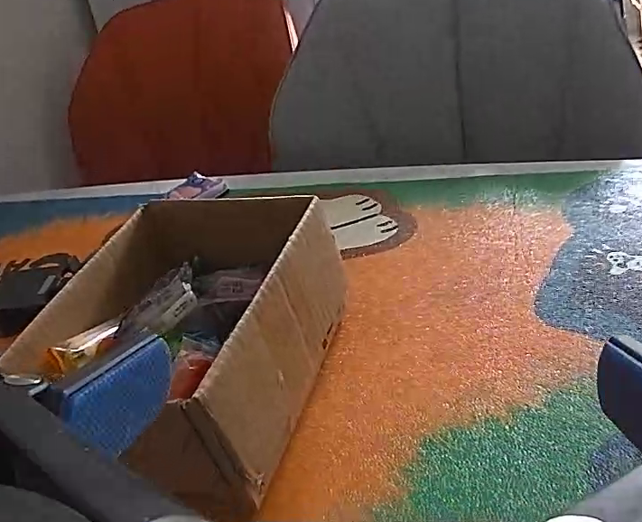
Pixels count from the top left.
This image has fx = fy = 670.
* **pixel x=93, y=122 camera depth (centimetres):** 114.1
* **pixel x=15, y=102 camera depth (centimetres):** 112.7
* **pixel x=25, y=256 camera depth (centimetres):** 73.8
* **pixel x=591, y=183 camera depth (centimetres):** 58.9
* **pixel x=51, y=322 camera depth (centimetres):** 43.4
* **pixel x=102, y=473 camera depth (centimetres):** 7.2
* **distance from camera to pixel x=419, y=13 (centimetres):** 82.1
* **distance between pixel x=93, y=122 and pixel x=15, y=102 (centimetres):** 16.1
